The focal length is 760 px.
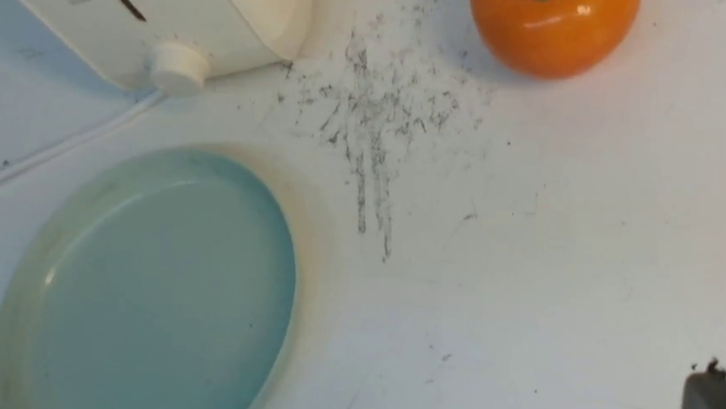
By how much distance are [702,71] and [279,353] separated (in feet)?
0.807

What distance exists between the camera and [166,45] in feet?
1.402

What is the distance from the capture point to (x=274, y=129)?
0.455 meters

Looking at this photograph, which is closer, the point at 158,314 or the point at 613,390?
the point at 613,390

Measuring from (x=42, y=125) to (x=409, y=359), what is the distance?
321mm

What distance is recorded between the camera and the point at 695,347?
30.8 centimetres

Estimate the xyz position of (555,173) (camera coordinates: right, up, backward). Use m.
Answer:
(0.094, 0.015, -0.368)

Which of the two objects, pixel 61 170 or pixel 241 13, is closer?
pixel 241 13

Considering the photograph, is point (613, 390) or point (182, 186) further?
point (182, 186)

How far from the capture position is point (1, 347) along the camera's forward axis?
17.96 inches

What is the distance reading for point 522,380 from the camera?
33.2cm

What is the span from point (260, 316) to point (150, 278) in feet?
0.262

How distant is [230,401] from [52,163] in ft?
0.741

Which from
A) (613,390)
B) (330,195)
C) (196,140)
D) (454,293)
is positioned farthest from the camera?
(196,140)

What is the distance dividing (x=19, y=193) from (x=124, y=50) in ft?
0.467

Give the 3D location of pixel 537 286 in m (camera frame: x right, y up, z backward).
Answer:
(0.081, -0.038, -0.347)

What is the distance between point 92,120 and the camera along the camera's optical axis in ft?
1.706

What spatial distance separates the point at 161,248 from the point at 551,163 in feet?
0.738

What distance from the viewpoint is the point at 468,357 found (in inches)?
13.67

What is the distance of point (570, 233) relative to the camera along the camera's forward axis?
0.352 meters

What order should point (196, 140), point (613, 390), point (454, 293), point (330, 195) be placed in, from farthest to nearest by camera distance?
point (196, 140)
point (330, 195)
point (454, 293)
point (613, 390)

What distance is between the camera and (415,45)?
0.438m

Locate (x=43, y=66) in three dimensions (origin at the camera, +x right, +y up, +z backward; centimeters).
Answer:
(-22.2, 9.6, -56.5)
